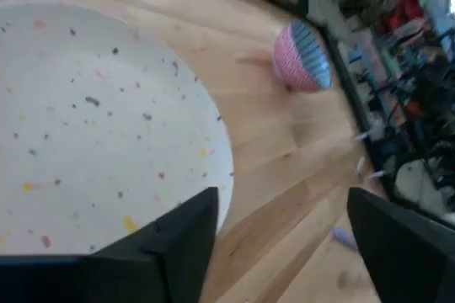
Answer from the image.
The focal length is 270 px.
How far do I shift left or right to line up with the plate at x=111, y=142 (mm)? Left 120 mm.
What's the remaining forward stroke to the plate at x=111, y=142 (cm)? Approx. 8.8 cm.
